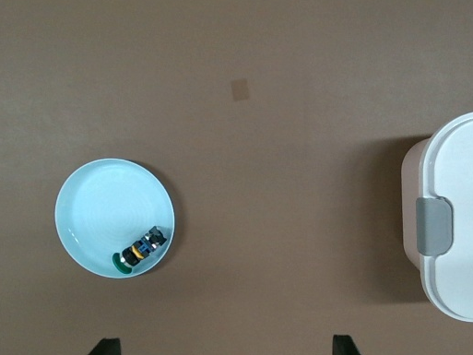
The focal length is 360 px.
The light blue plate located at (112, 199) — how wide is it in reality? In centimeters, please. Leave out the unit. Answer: 18.3
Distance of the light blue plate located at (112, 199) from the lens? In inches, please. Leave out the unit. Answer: 21.7
